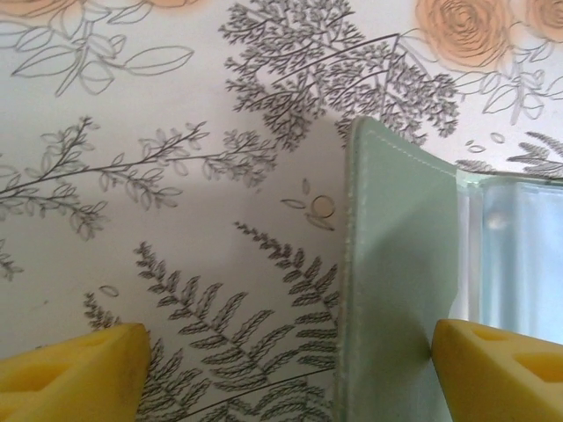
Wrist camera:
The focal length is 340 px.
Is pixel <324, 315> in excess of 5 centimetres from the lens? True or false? True.
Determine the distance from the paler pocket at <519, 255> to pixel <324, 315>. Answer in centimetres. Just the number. 7.3
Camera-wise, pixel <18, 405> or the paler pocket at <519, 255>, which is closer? pixel <18, 405>
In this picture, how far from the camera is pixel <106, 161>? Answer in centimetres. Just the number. 9.9
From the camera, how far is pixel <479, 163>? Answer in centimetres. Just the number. 12.2
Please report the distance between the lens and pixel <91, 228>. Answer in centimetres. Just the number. 9.7
